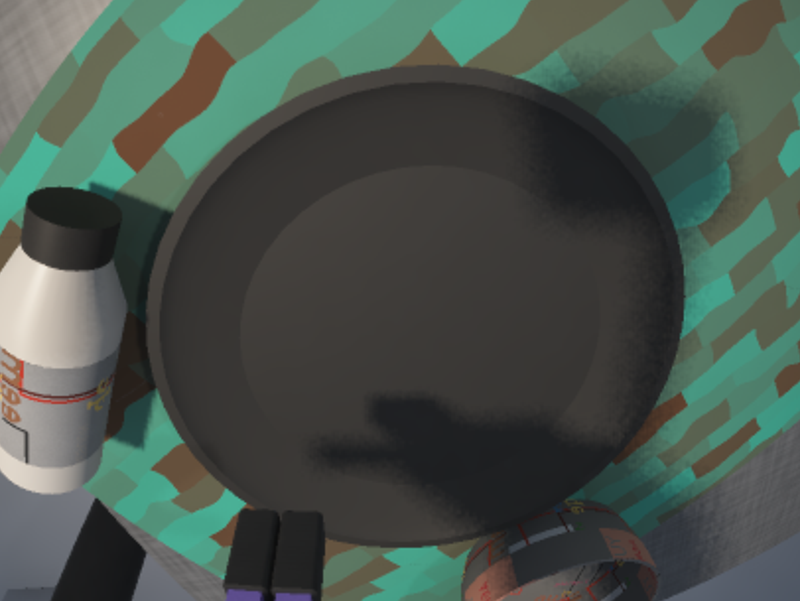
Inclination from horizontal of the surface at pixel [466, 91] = 31 degrees
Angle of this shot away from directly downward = 26 degrees
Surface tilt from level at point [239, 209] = 21 degrees
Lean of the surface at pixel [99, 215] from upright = 0 degrees
